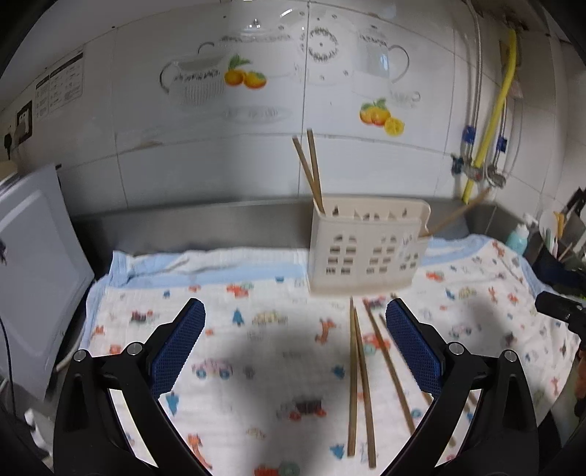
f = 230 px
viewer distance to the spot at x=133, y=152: 294 mm
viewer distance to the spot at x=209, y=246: 390 mm
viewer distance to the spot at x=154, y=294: 319 mm
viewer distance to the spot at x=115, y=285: 314 mm
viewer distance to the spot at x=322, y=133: 350 mm
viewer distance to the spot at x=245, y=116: 312 mm
